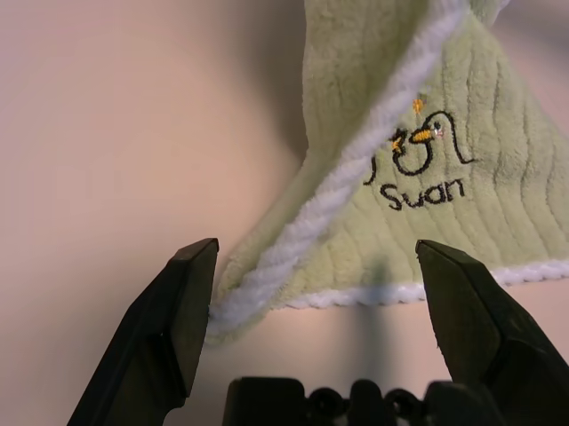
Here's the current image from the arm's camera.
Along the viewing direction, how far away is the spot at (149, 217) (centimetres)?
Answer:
About 14.7 centimetres from the camera.
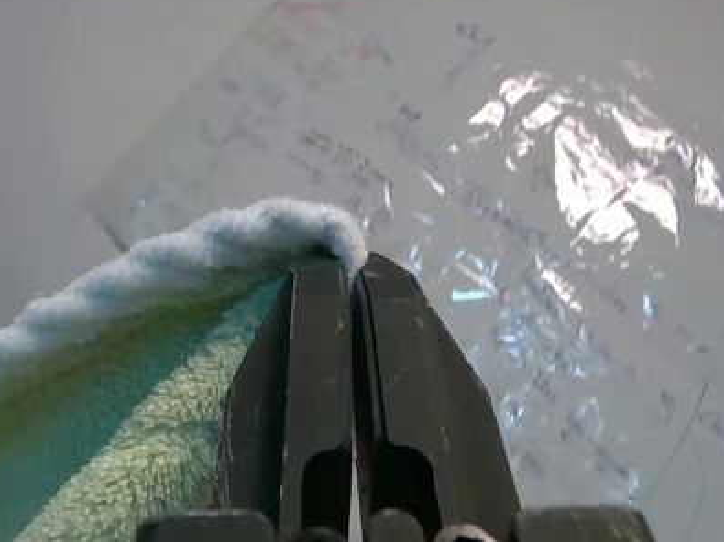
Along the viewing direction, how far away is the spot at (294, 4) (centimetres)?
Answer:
About 155.8 centimetres from the camera.
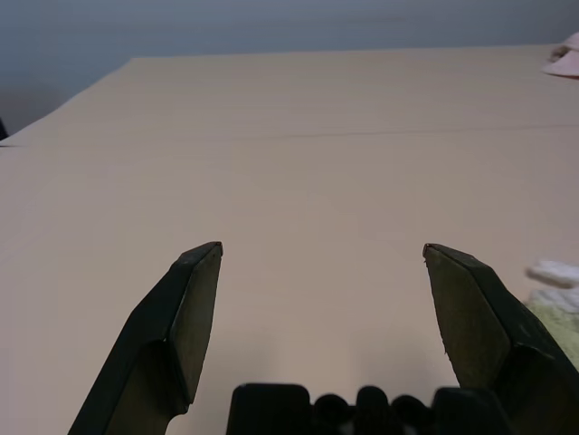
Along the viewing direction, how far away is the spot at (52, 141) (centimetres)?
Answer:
About 44.0 centimetres from the camera.
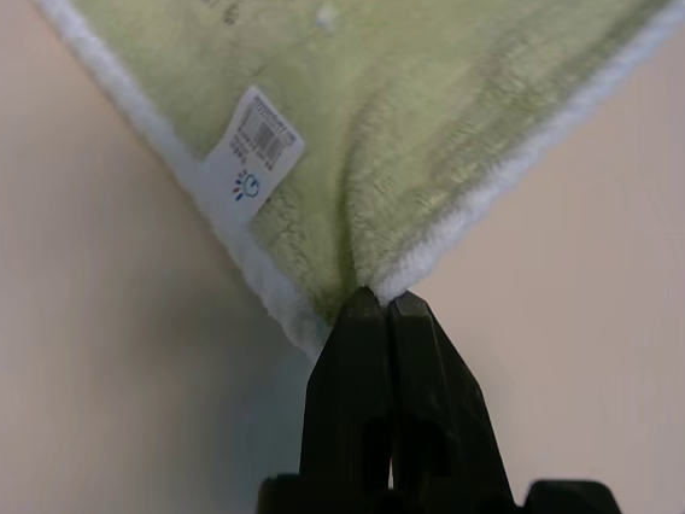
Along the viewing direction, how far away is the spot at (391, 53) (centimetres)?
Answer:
About 14.1 centimetres from the camera.
